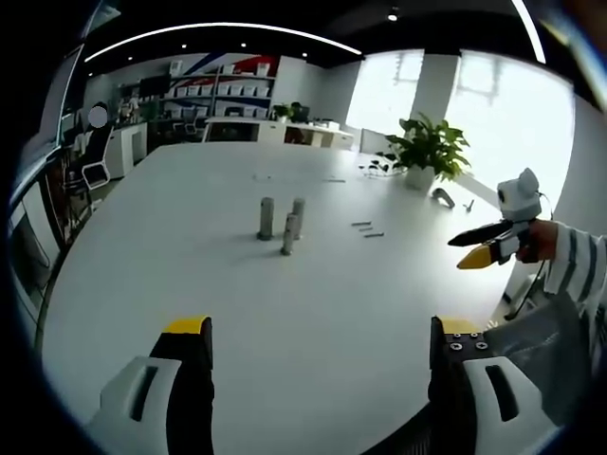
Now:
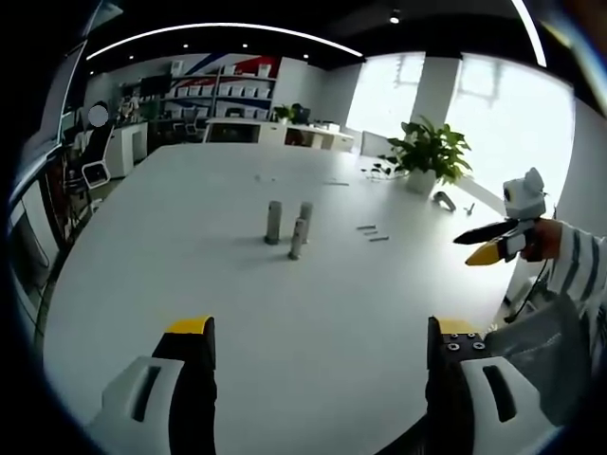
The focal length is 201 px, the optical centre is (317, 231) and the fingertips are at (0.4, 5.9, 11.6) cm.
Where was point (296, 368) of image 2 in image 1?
[288, 364]
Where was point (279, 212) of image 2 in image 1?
[271, 208]
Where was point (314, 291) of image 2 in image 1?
[307, 287]
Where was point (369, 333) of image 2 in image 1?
[364, 329]
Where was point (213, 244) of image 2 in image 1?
[209, 241]
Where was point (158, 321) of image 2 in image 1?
[156, 321]
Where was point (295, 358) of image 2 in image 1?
[287, 355]
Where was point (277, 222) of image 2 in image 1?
[269, 218]
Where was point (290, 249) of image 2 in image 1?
[282, 245]
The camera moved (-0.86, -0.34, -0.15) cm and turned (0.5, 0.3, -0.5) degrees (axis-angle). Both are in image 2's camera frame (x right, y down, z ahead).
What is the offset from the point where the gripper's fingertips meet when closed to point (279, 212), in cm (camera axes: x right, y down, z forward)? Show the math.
Match in image 1: (271, 208)
Lens distortion: small
Without the rotation = (271, 208) rotated by (-0.5, -0.3, 0.5) degrees = (270, 209)
Disparity in x = 270 - 279 = -9 px, too small to triangulate
Estimated depth ≈ 29.0 cm
Right of the camera = (x - centre x) × depth / focal length = (279 - 317) × 29.0 / 201 = -5.5 cm
Down from the camera = (y - centre y) × depth / focal length = (212 - 231) × 29.0 / 201 = -2.7 cm
From the fingertips = (right, down, depth) - fingertips = (-5.5, -2.7, 29.0) - (0.4, 5.9, 11.6) = (-5.9, -8.6, 17.4) cm
Between the fingers? no
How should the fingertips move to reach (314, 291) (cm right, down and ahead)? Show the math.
Match in image 1: (307, 287)
Lens distortion: small
Without the rotation = (307, 287) rotated by (-0.5, -0.3, 0.5) degrees = (305, 289)
Disparity in x = 305 - 314 = -9 px, too small to triangulate
Estimated depth ≈ 24.6 cm
Right of the camera ≈ -0.4 cm
Down from the camera ≈ 7.6 cm
From the fingertips = (right, down, depth) - fingertips = (-0.4, 7.6, 24.6) - (0.4, 5.9, 11.6) = (-0.8, 1.7, 13.0) cm
Between the fingers? no
